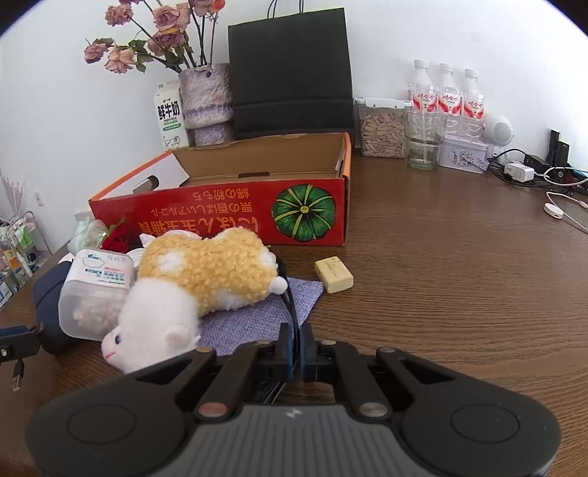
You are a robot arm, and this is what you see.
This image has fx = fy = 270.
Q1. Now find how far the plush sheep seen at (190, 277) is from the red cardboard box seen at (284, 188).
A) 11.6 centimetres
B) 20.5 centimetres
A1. A

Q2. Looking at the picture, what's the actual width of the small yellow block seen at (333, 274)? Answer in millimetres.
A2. 23 millimetres

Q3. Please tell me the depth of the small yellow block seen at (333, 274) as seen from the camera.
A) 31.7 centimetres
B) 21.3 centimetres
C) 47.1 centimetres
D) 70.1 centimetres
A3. B

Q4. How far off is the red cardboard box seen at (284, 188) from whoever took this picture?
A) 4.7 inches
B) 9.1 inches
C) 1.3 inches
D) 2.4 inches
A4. B

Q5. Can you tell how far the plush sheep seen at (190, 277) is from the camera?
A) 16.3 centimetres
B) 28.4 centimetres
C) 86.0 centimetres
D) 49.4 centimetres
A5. A

